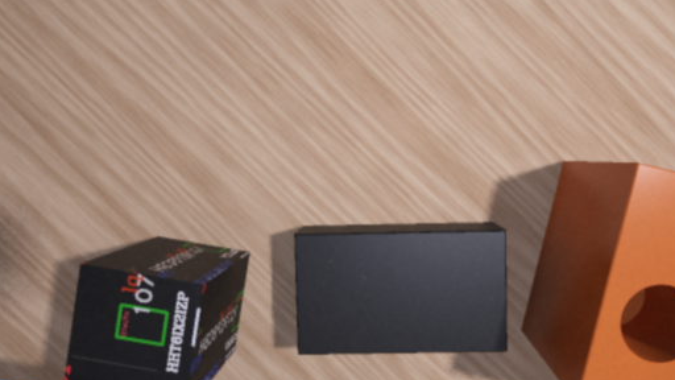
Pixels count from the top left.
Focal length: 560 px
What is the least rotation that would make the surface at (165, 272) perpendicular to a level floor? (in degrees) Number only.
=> 2
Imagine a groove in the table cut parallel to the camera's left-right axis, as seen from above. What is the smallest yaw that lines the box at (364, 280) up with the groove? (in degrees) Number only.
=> 1
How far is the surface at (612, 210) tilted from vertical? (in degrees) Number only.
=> 0
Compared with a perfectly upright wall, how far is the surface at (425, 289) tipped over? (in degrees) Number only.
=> 90
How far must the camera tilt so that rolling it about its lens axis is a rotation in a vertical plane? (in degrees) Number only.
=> 84
